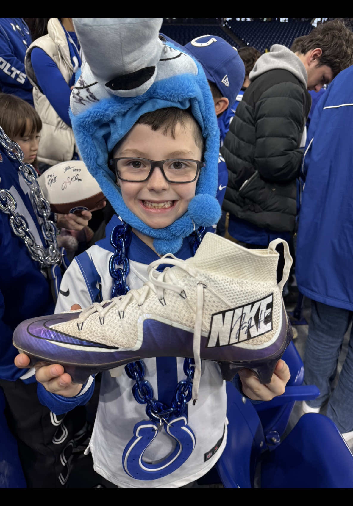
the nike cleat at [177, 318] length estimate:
33.2 centimeters
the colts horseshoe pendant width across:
12.0 centimeters
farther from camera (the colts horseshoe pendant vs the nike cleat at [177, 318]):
the colts horseshoe pendant
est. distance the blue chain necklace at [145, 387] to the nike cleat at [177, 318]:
15.5 centimeters
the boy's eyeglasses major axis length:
12.9 centimeters
